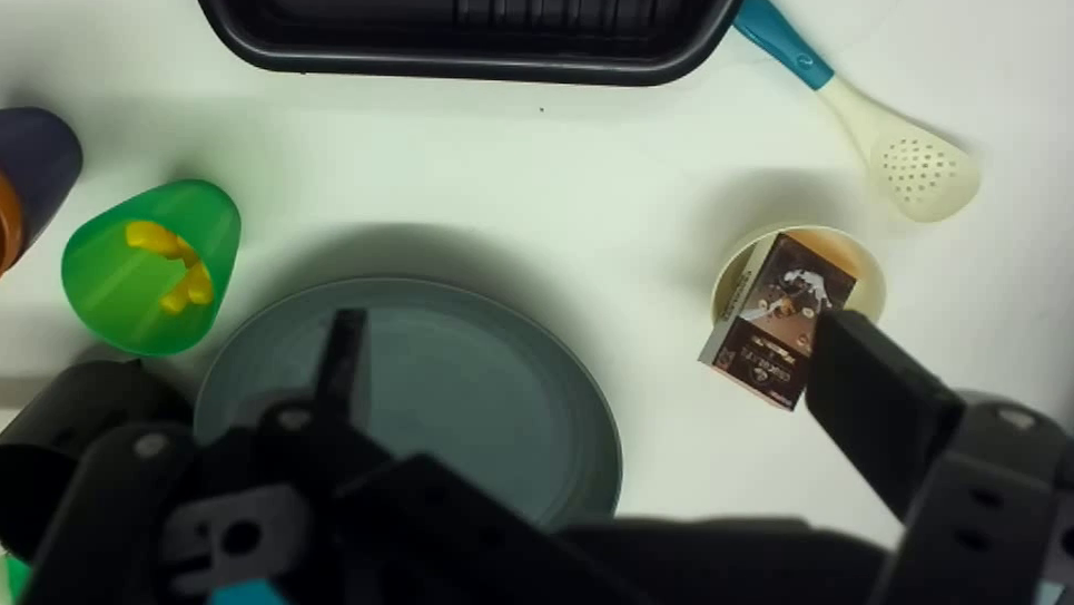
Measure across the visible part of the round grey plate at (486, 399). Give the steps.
Actual span ≈ 22.3 cm
Edge pixels: (229, 340), (618, 437)
Apparent span = √((618 − 229)² + (437 − 340)²) = 401 px
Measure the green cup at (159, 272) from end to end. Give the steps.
Actual span ≈ 8.8 cm
Edge pixels: (78, 313), (239, 233)
Apparent span = √((239 − 78)² + (313 − 233)²) = 180 px
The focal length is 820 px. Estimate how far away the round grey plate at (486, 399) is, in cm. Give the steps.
Distance from the camera = focal length × actual span ÷ apparent span = 820 × 22.3 ÷ 401 = 45.6 cm
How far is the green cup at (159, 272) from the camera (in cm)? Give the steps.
Distance from the camera = focal length × actual span ÷ apparent span = 820 × 8.8 ÷ 180 = 40.1 cm
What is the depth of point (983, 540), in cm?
8.5
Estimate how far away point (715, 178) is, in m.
0.418
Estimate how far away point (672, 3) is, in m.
0.377
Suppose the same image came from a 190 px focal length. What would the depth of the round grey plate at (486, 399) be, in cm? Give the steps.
Distance from the camera = focal length × actual span ÷ apparent span = 190 × 22.3 ÷ 401 = 10.6 cm
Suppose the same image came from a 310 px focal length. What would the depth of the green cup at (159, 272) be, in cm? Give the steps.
Distance from the camera = focal length × actual span ÷ apparent span = 310 × 8.8 ÷ 180 = 15.2 cm
